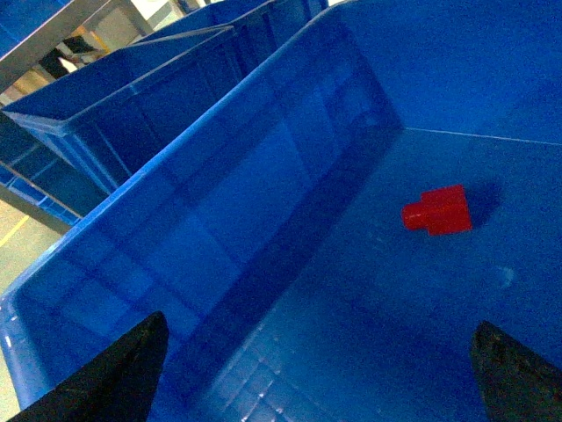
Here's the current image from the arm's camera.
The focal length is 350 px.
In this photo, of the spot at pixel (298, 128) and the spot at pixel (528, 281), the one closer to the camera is the spot at pixel (528, 281).
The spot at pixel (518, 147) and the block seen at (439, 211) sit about 11.1 centimetres from each other.
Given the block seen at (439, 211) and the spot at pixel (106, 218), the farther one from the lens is the block seen at (439, 211).
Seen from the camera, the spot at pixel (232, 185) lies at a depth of 34.1 centimetres.
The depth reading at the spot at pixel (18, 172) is 35.1 centimetres.
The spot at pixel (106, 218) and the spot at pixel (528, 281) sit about 32.2 centimetres from each other.
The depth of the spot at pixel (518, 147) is 33.3 centimetres.
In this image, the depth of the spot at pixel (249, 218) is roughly 37.0 centimetres.
